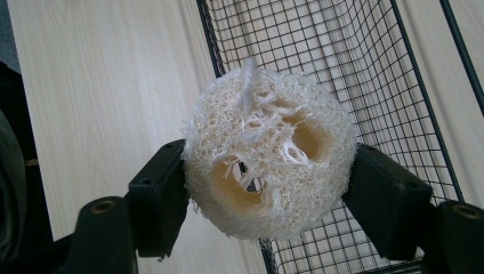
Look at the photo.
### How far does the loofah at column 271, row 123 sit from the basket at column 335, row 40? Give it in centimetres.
~23.8 centimetres.

